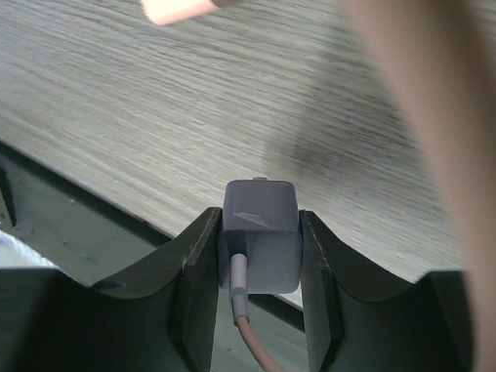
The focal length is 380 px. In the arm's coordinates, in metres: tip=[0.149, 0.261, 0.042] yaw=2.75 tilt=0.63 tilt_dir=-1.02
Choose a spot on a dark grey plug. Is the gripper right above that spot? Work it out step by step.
Dark grey plug: pixel (261, 229)
Going straight down, the gripper lands at: (296, 182)
Error right in the image ≈ 0.011 m, ignoring height (the point only appears left of the landing spot because of the viewpoint)
Error up in the image ≈ 0.011 m, ignoring height (the point only appears below the landing spot because of the viewpoint)
Image right, in the arm's axes = (cos(yaw), sin(yaw)) = (cos(2.75), sin(2.75)) = (-0.924, 0.382)
Image up, in the arm's axes = (-sin(yaw), cos(yaw)) = (-0.382, -0.924)
Move = error right × image right + error up × image up = 0.011 × (-0.924, 0.382) + 0.011 × (-0.382, -0.924) = (-0.014, -0.006) m
New position = tip + move = (0.149, 0.261) + (-0.014, -0.006) = (0.135, 0.255) m
Length of the move = √((-0.014)² + (-0.006)²) = 0.015 m
Lined up (within 0.02 m)? 0.015 < 0.02, so yes
